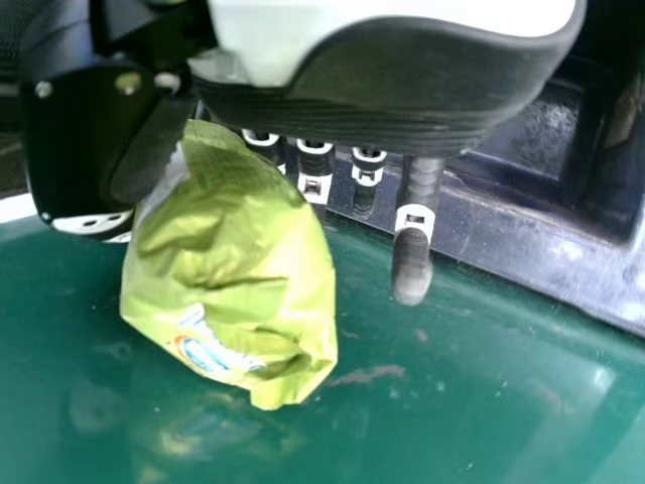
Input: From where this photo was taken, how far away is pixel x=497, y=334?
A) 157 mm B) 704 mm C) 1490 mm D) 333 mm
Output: A
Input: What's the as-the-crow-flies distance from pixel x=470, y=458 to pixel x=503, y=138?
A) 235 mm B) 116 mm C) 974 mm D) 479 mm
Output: D
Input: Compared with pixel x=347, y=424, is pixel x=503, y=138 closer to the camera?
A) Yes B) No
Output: B
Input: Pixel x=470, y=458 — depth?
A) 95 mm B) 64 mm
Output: A
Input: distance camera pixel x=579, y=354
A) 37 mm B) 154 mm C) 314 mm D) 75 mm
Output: B
